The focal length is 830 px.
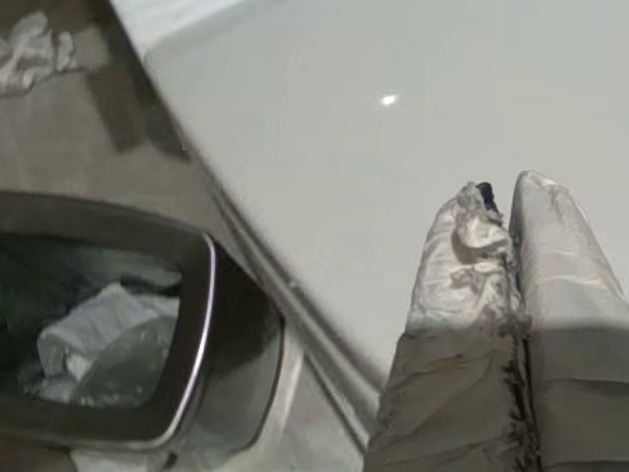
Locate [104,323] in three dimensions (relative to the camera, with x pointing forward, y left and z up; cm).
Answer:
(75.6, 18.2, -7.8)

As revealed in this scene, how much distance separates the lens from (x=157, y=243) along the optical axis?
652 millimetres

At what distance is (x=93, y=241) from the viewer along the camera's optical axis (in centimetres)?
68.4

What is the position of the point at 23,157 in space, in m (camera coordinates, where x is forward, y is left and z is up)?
(1.037, 0.342, 0.094)

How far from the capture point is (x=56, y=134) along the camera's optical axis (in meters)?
1.045

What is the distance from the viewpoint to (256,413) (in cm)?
86.3

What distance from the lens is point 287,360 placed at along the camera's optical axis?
90.7cm

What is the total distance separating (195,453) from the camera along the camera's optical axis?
0.836m

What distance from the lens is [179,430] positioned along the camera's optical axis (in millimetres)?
602

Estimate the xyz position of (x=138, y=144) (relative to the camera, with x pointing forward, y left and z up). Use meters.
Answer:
(1.034, 0.207, 0.110)

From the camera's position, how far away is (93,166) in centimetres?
102.8

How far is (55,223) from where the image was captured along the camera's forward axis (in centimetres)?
68.4

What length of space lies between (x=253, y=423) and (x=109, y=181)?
0.351 m
